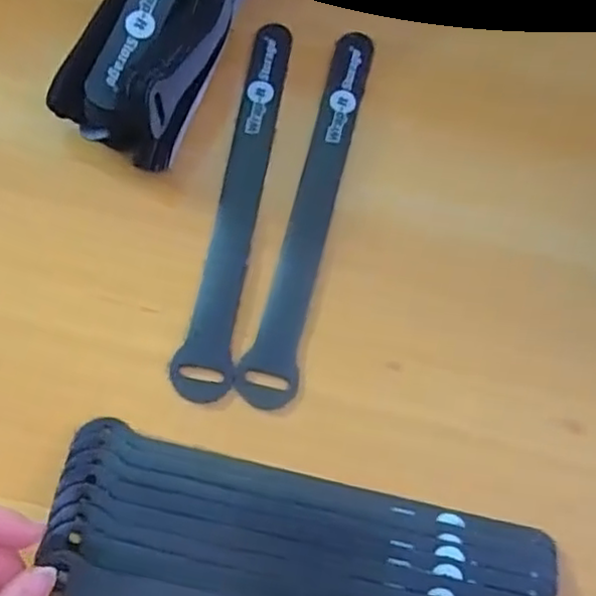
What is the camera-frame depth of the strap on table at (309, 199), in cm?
34.1
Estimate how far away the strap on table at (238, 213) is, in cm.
34.1
